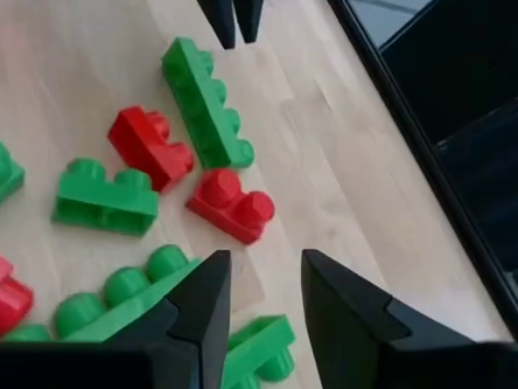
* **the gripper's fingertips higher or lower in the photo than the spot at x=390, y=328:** Higher.
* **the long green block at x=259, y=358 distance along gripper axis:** 97 millimeters.
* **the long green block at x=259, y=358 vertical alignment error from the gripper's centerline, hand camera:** 126 millimeters down.
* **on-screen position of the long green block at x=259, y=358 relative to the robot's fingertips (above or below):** Below.
